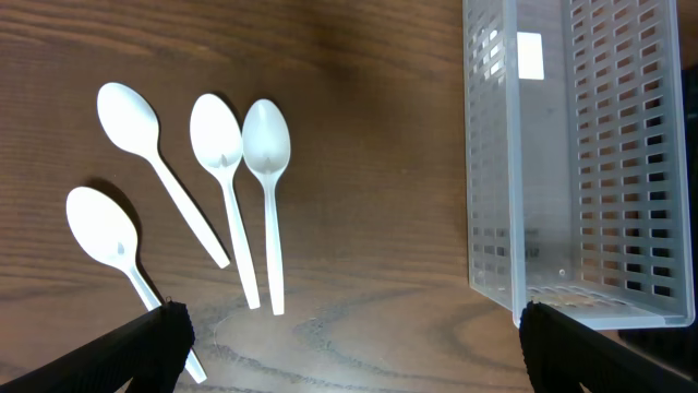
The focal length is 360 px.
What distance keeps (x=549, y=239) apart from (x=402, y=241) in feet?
0.456

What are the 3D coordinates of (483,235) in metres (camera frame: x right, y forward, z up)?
(0.101, 0.277, -0.030)

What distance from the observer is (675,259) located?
238mm

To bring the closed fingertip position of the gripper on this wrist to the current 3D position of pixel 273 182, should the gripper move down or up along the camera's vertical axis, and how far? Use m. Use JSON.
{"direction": "up", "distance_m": 0.045}

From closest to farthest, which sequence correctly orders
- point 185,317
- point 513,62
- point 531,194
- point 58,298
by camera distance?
point 185,317 → point 513,62 → point 58,298 → point 531,194

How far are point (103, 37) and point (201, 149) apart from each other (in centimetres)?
11.7

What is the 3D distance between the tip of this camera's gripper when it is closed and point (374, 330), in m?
0.214

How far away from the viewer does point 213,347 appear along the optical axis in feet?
0.895

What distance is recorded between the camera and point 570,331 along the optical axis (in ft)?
0.243

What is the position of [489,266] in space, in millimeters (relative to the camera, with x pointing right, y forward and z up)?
(100, 265, -52)

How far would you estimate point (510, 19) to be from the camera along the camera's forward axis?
0.780ft

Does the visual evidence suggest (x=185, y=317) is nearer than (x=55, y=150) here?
Yes

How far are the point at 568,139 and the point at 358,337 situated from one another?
26.5cm

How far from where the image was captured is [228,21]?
0.292 metres

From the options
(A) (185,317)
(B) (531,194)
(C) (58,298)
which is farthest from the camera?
(B) (531,194)

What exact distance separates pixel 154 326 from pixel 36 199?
0.863 ft

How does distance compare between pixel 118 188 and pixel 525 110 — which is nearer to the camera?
pixel 118 188

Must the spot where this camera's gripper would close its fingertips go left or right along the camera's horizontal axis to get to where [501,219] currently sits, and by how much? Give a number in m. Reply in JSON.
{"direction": "right", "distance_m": 0.103}

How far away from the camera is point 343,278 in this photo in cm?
29.3

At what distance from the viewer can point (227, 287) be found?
0.911ft

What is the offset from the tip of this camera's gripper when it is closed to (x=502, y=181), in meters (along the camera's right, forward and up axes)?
(0.103, 0.149, 0.044)

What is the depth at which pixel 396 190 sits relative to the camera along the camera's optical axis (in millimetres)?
305

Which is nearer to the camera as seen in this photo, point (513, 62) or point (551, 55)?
point (513, 62)

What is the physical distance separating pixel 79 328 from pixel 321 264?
0.184 m

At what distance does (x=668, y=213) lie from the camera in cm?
24.4

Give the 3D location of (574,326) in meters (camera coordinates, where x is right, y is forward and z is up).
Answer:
(0.047, 0.075, -0.028)

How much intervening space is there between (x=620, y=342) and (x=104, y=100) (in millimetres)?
494
